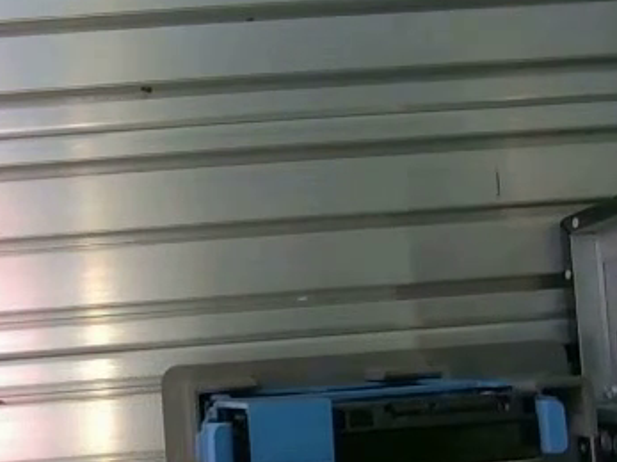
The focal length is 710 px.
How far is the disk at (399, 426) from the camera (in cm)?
21.9
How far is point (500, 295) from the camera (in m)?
0.386
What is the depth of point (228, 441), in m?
0.215
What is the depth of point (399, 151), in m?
0.388
